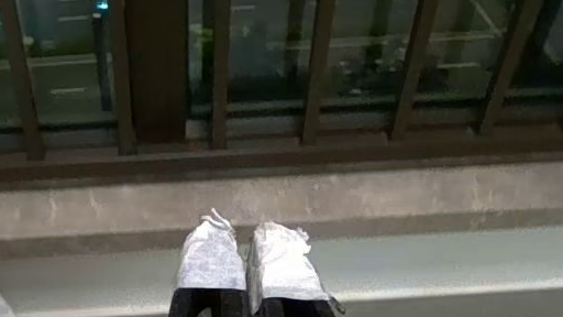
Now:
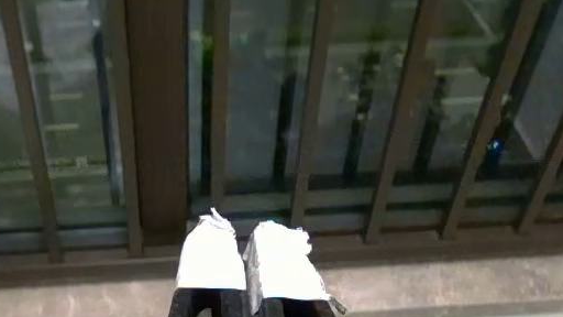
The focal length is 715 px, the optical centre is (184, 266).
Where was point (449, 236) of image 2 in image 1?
[486, 133]
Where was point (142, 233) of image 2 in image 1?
[134, 132]
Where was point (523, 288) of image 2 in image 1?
out of view
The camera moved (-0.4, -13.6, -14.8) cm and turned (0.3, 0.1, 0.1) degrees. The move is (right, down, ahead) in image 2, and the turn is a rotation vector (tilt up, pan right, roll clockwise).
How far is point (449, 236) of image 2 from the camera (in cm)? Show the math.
In image 1: (486, 133)
Lens distortion: small
Without the rotation = (486, 133) rotated by (-0.3, -0.1, -0.1) degrees = (484, 136)
Parallax in y = 136 - 236 = -100 px
Pixels from centre = 136 - 266 = -130 px
Depth = (focal length × move down - pixels from centre × move ahead) / parallax = (715 × (-13.6) - (-130) × (-14.8)) / (-100) = (-9724 - 1924) / (-100) = -11648 / (-100) = 116.5 cm
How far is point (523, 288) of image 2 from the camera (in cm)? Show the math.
In image 1: out of view, so can't triangulate
Depth ≈ 115.1 cm
